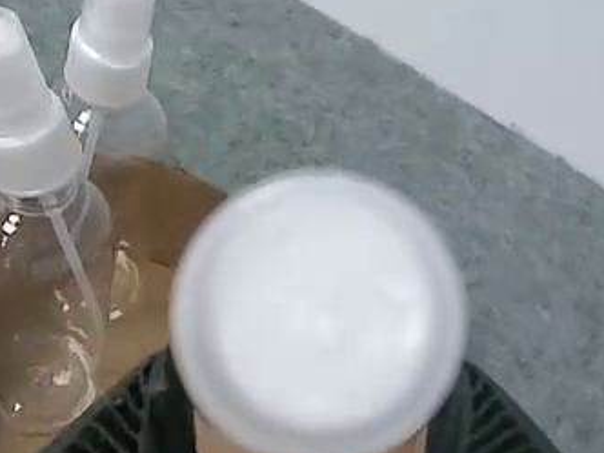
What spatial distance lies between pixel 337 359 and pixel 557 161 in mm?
337

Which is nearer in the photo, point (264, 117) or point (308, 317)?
point (308, 317)

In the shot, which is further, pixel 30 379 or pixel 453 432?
pixel 30 379

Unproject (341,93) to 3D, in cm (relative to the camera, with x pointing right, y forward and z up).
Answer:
(2.0, 41.4, 6.7)

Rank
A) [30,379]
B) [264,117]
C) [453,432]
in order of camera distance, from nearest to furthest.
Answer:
[453,432] < [30,379] < [264,117]

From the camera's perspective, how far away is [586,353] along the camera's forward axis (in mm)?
347

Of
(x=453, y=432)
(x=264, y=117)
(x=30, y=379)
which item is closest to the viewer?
(x=453, y=432)

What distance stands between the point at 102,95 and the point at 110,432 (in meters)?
0.155

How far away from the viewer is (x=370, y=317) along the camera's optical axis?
114mm

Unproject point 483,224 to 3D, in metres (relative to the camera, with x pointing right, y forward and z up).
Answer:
(0.084, 0.380, 0.001)

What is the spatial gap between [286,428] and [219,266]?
25mm

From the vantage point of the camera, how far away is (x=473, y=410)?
0.376ft

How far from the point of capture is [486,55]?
0.411 metres

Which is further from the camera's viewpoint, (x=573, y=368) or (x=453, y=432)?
(x=573, y=368)

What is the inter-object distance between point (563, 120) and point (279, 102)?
0.143 m

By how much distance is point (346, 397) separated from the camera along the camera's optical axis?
0.372ft

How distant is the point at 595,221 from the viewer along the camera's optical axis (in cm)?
39.7

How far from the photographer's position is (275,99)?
40.5cm

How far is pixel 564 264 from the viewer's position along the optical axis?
0.375 metres

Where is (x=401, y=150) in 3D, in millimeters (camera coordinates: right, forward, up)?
(48, 398, 37)

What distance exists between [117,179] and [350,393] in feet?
0.627

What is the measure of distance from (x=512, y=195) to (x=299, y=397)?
30.2 centimetres

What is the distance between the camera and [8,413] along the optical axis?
286 mm
